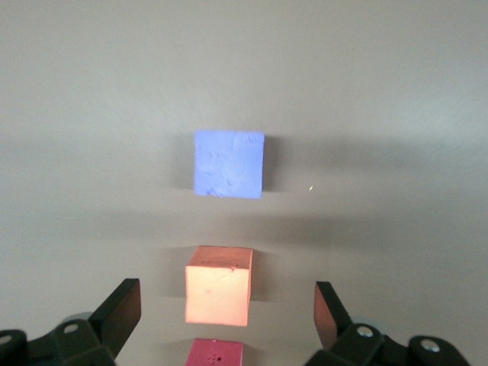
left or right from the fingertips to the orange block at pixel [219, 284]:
Left.
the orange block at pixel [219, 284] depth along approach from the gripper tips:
118 millimeters.
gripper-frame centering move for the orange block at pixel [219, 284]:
Left: 15 millimeters, then down: 43 millimeters.
